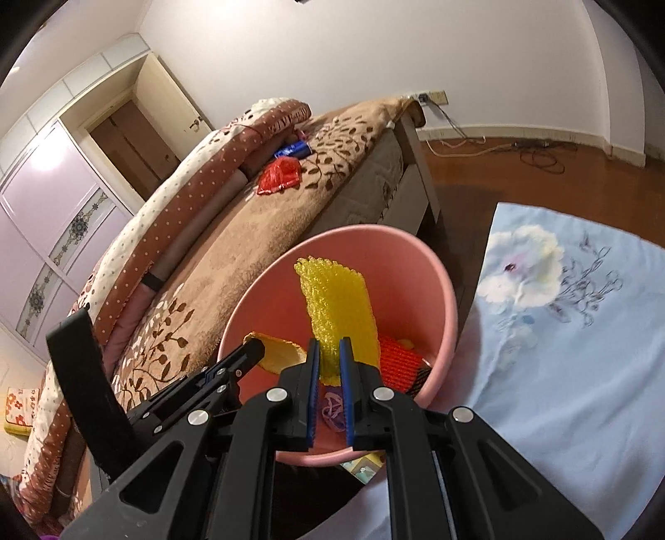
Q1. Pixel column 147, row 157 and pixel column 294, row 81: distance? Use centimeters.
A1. roughly 233 centimeters

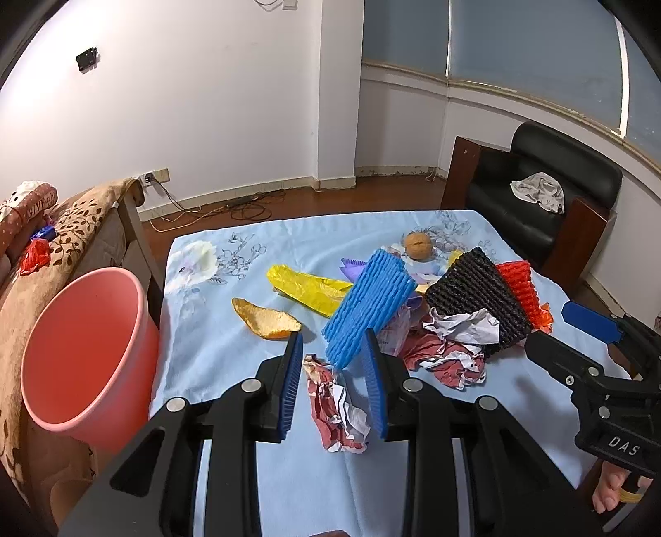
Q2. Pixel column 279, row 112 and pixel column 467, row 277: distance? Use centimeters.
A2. roughly 160 centimeters

